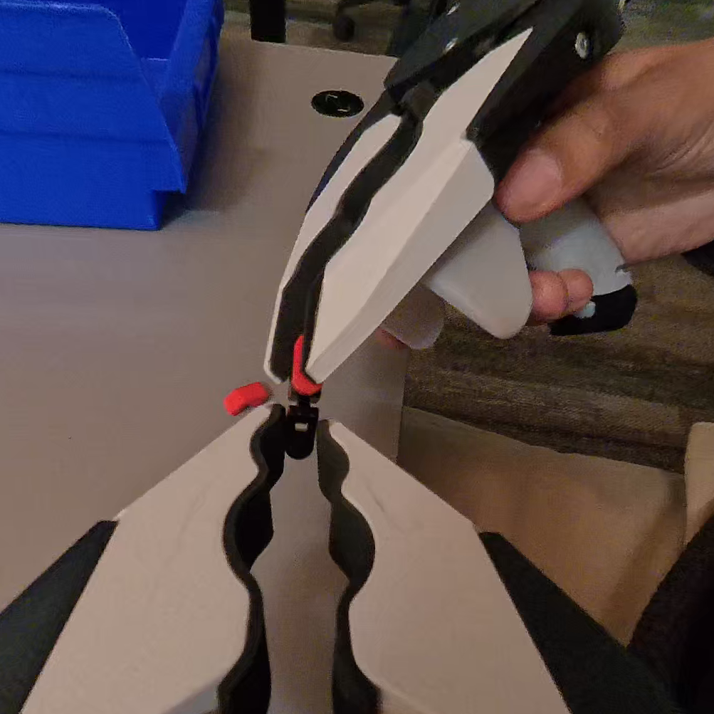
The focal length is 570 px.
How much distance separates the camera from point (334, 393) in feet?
0.826

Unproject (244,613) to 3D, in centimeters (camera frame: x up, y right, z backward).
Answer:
(-3.5, -1.6, -7.2)

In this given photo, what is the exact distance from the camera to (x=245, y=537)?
0.088m

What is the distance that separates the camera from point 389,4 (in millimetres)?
2438

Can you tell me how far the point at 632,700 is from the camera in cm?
6.4

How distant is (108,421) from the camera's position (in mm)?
229

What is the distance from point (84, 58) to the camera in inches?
9.68

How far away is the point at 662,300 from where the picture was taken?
4.800 feet

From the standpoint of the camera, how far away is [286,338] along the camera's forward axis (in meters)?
0.156

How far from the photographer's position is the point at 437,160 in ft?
0.490
